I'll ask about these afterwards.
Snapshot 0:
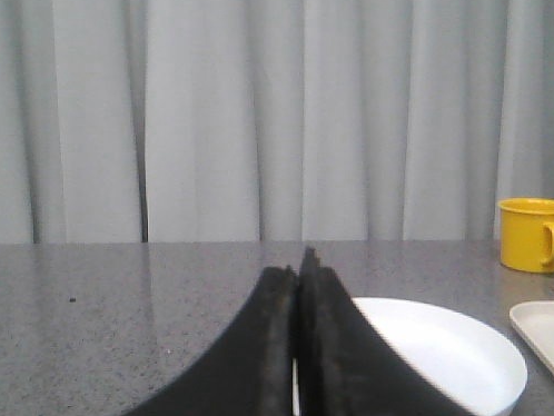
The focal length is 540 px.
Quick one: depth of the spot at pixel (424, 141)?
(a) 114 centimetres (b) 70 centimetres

(b) 70 centimetres

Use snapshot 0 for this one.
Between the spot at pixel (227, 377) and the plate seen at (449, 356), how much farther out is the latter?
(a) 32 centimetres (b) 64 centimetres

(a) 32 centimetres

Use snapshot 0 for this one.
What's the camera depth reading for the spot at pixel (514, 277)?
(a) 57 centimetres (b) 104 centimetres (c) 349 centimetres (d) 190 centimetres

(a) 57 centimetres

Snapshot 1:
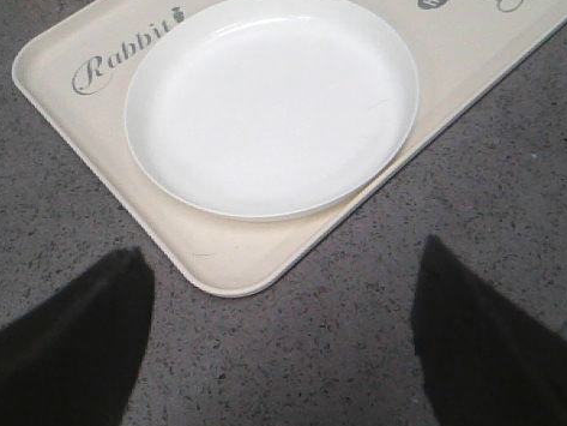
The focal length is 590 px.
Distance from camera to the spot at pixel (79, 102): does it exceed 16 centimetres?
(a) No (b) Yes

(b) Yes

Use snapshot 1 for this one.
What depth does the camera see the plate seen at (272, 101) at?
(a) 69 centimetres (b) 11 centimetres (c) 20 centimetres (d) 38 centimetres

(d) 38 centimetres

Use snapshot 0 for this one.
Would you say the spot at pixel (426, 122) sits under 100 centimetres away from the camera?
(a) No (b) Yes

(b) Yes

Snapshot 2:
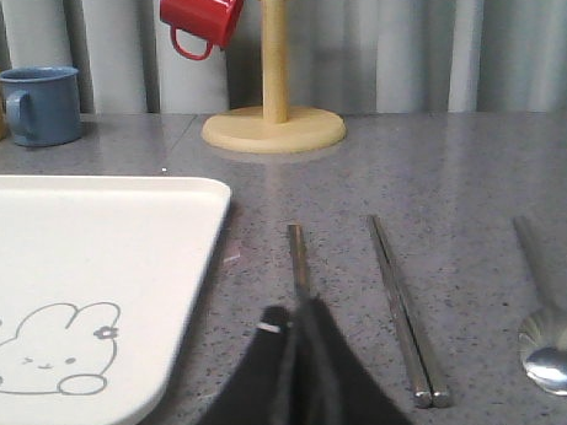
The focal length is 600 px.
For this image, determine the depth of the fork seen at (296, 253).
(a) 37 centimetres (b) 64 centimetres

(a) 37 centimetres

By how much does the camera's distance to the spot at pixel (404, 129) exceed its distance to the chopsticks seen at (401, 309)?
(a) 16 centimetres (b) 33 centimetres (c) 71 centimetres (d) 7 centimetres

(b) 33 centimetres

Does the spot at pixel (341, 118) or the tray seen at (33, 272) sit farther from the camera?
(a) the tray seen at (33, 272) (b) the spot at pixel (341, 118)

(b) the spot at pixel (341, 118)

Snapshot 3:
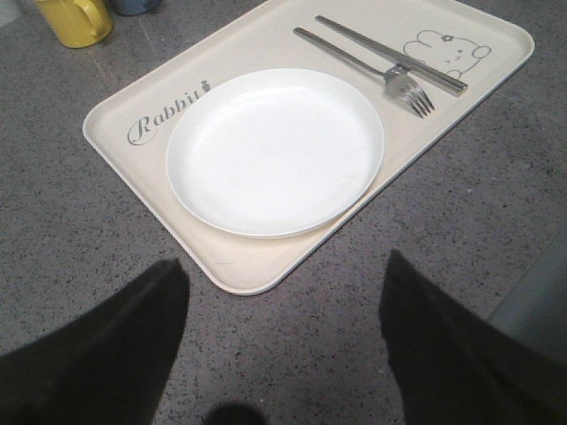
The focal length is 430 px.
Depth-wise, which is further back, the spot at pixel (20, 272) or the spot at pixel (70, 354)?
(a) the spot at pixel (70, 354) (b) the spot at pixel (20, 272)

(b) the spot at pixel (20, 272)

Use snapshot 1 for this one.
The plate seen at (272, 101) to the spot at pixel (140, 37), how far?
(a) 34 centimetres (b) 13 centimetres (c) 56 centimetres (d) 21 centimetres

(b) 13 centimetres

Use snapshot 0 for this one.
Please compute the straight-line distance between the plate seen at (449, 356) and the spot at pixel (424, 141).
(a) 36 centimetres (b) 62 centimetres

(a) 36 centimetres

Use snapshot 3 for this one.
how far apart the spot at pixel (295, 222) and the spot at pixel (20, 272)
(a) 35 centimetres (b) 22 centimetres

(b) 22 centimetres

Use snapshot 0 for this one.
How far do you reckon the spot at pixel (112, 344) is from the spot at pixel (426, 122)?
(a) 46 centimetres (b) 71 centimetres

(a) 46 centimetres

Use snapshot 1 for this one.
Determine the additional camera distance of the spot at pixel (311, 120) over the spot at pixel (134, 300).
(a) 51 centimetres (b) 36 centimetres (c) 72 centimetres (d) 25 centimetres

(d) 25 centimetres

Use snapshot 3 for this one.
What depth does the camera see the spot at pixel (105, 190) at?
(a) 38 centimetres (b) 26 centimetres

(a) 38 centimetres

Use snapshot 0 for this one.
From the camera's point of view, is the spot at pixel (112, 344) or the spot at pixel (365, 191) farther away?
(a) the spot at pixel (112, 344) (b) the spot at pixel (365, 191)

(b) the spot at pixel (365, 191)

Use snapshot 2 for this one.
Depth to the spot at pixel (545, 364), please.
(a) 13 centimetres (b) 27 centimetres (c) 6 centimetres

(b) 27 centimetres

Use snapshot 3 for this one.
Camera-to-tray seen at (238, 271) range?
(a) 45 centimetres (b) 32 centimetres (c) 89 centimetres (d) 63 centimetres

(b) 32 centimetres

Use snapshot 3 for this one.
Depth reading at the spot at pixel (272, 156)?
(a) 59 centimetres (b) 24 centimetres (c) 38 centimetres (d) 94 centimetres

(c) 38 centimetres

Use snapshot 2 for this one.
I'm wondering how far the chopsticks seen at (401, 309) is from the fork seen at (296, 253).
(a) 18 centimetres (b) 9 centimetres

(b) 9 centimetres

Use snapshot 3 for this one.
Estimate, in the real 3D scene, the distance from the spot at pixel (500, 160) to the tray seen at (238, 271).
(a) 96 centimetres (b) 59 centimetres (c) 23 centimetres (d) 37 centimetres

(c) 23 centimetres

